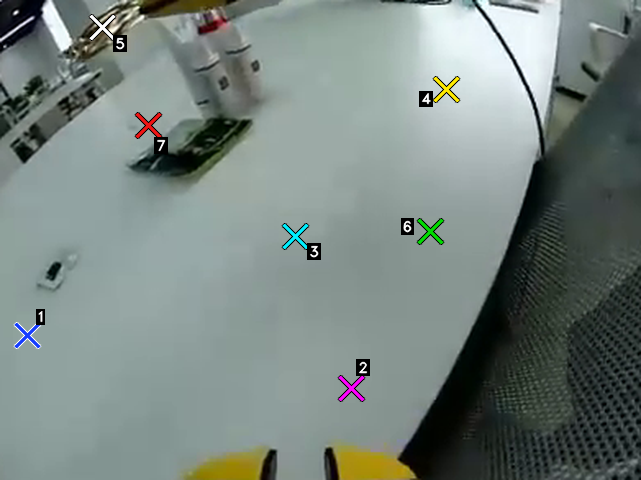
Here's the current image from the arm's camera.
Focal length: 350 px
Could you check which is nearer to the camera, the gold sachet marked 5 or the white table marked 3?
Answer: The gold sachet.
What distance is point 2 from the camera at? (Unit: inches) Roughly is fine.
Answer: Around 7 in.
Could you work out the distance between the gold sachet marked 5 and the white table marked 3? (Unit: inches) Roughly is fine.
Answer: Around 8 in.
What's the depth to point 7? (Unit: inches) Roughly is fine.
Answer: Around 20 in.
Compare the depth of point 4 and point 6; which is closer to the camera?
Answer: Point 6.
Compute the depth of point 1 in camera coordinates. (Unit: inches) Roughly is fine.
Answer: Around 10 in.
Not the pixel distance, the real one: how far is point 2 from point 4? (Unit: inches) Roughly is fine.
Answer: Around 14 in.
